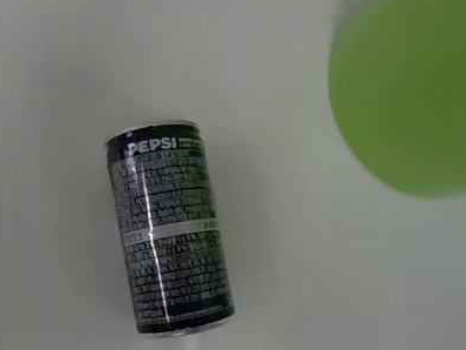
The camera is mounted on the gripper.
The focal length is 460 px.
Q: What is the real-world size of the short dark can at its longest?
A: 10.2 centimetres
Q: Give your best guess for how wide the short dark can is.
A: 4.8 centimetres
